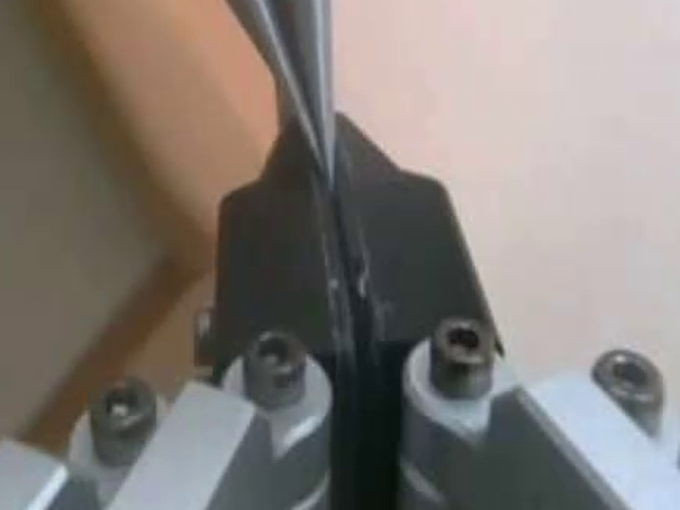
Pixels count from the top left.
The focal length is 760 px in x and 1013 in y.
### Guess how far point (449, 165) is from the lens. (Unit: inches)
Maybe 14.5in.

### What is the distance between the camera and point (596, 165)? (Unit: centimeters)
The depth is 37.3cm.

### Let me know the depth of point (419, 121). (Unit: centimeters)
I'd say 36.9cm.

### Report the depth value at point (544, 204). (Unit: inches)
It's roughly 14.4in from the lens.

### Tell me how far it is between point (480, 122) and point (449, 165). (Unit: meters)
Around 0.021m.

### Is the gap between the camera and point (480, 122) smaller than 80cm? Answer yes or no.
yes

